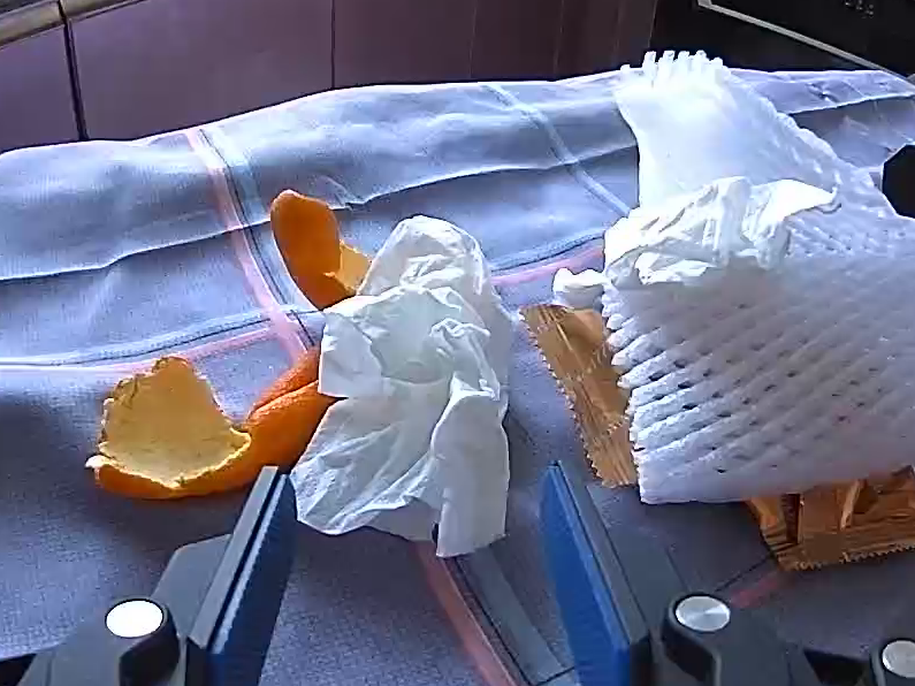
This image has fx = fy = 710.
1. Could you tell me whether the white tissue at x=411, y=454 would fit into a gap 2 centimetres wide?
No
2. What's farther from the viewpoint: the white tissue at x=411, y=454 or the orange peel at x=328, y=272?
orange peel
3. What distance separates the orange peel at x=328, y=272 from the white tissue at x=411, y=454? (in centimetres)
7.4
